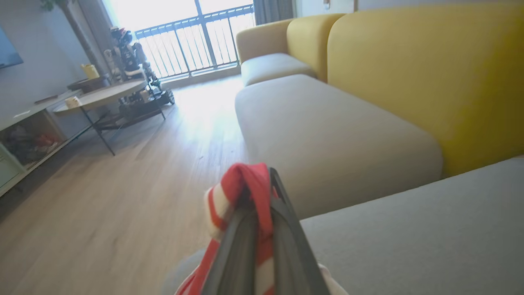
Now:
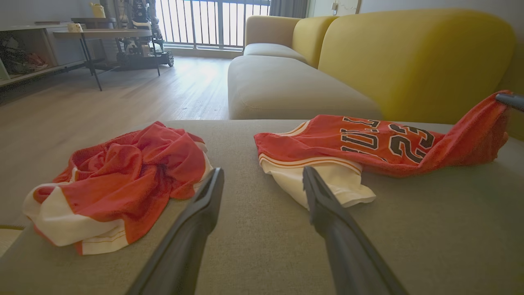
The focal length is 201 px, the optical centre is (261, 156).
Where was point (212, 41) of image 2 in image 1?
[205, 64]
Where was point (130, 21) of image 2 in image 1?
[123, 72]
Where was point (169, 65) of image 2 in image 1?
[171, 103]
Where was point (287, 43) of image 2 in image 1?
[282, 50]
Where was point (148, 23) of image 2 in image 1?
[140, 69]
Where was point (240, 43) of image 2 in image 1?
[233, 58]
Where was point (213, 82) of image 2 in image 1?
[219, 113]
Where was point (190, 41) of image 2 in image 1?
[184, 70]
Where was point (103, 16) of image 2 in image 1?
[96, 75]
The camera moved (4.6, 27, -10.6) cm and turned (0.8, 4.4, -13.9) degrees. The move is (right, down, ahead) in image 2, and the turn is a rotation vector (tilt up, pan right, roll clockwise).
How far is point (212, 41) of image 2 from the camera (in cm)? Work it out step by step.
Same point in image 1: (205, 64)
Lens distortion: small
Without the rotation = (205, 64) rotated by (-0.8, -4.4, 13.9) degrees = (213, 53)
Parallax in y = 53 - 41 = 12 px
Pixels from centre = 53 - 156 = -103 px
Depth = (focal length * move down - pixels from centre * move ahead) / parallax = (201 * 27 - (-103) * (-10.6)) / 12 = (5427 - 1091.8) / 12 = 4335.2 / 12 = 361.3 cm
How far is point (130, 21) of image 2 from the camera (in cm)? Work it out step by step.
Same point in image 1: (123, 72)
Lens distortion: too large to triangulate
Depth ~ 228.7 cm
